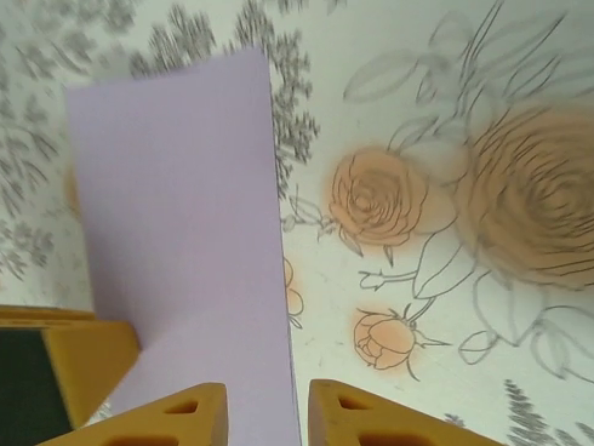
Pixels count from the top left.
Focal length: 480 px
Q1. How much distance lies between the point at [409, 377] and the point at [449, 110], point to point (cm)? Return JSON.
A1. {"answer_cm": 7.1}

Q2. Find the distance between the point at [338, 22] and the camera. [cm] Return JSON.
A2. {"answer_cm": 12.5}

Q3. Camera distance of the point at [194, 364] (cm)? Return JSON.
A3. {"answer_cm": 18.2}

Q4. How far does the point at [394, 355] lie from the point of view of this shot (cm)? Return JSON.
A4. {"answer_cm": 13.3}

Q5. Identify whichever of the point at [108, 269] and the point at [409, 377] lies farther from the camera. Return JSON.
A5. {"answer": "point at [108, 269]"}

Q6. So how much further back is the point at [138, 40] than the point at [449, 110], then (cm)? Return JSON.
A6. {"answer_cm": 5.9}

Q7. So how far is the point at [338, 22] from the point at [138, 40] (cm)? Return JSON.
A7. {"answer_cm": 8.4}

